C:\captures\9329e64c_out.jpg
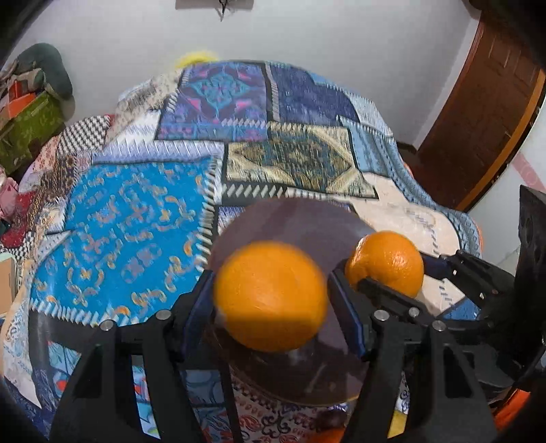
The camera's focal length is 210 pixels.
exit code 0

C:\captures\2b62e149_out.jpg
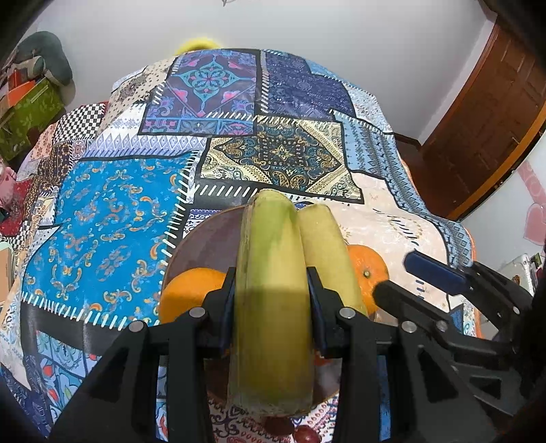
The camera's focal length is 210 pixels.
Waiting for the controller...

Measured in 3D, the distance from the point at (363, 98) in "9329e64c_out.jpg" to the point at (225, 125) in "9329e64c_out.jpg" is 0.426m.
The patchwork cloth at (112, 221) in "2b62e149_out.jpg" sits 0.180m from the camera.
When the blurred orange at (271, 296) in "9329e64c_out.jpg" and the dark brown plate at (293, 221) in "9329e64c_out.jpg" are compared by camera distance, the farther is the dark brown plate.
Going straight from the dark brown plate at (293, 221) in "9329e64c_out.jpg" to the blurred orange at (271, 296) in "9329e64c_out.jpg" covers 0.127m.
